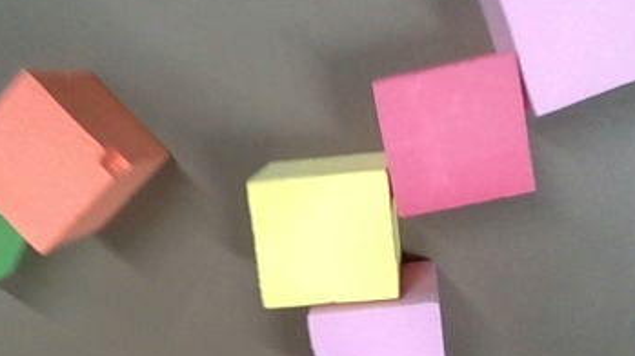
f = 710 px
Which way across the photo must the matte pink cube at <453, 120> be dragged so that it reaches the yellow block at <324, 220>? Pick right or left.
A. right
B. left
B

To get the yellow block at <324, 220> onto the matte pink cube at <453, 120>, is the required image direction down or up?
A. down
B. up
B

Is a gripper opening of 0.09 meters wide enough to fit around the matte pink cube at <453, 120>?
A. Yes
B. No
A

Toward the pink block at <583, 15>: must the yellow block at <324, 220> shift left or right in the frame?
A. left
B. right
B

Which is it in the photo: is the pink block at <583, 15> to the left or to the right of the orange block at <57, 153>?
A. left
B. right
B

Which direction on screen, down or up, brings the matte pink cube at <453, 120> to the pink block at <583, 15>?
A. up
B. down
A

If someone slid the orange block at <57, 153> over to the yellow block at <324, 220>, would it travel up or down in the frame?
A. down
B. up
A

